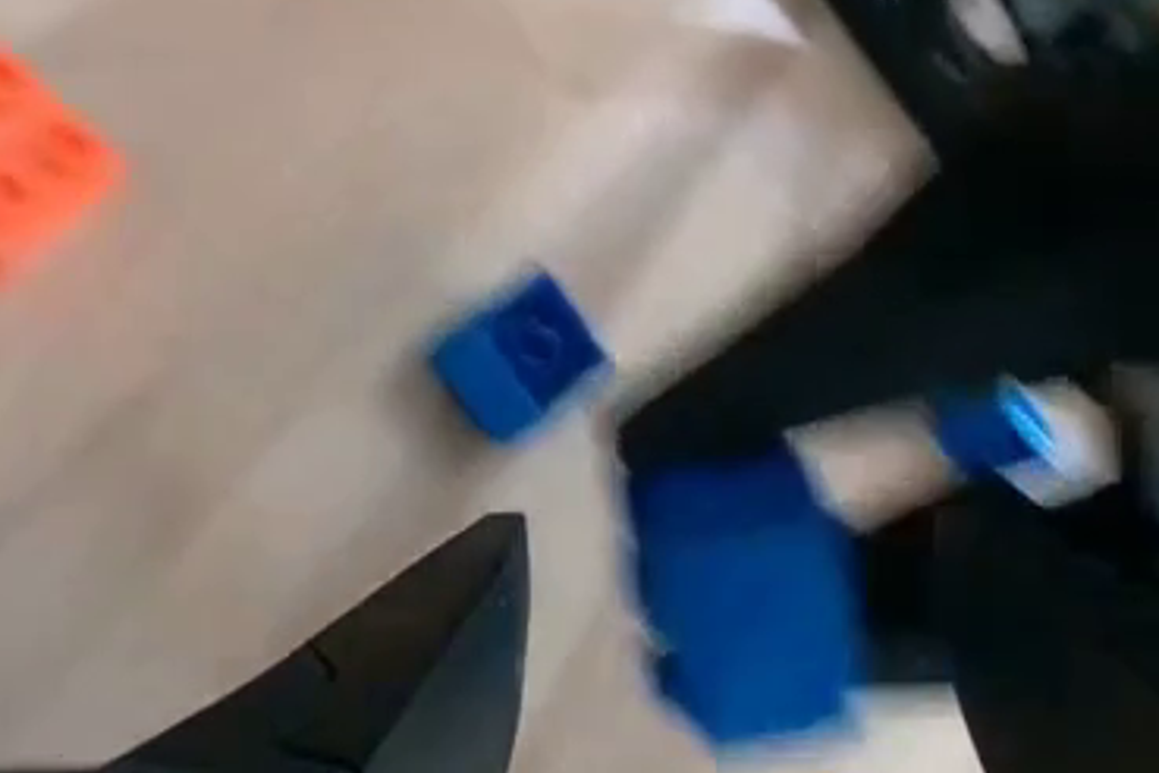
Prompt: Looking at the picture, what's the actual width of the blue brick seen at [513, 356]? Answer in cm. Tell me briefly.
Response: To fit around the blue brick seen at [513, 356], the fingers should spread 3.7 centimetres.

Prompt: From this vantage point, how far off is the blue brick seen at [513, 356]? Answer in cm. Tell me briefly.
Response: The blue brick seen at [513, 356] is at a depth of 23.6 centimetres.

